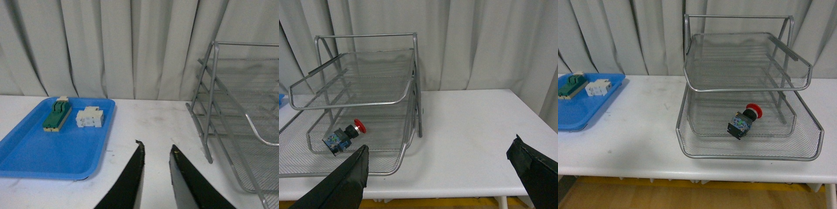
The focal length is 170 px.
[INFO] the button near (344, 136) sideways correction: Left 16 centimetres.
[INFO] approach-axis distance from the gripper tips to the button near (344, 136): 19 centimetres.
